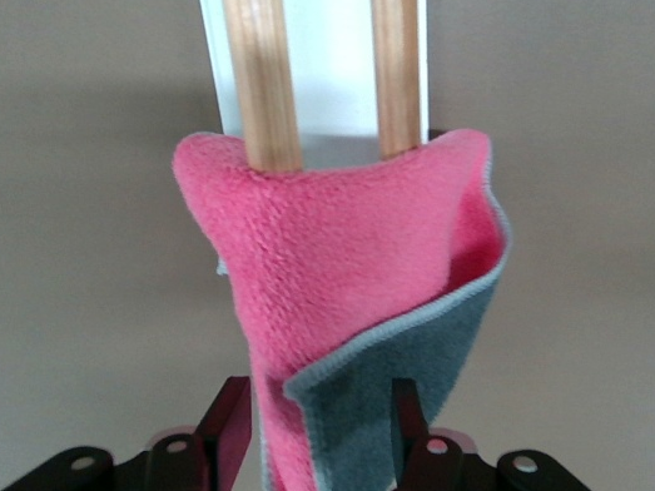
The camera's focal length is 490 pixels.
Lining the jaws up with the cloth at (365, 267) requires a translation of 14 mm to the right and 50 mm up.
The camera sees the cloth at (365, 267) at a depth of 141 mm.
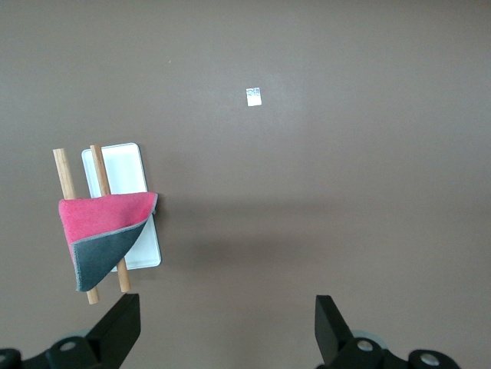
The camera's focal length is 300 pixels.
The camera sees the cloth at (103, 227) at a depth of 453 mm.
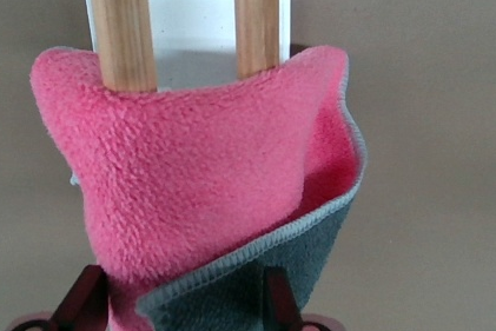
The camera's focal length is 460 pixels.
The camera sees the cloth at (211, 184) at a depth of 132 mm.
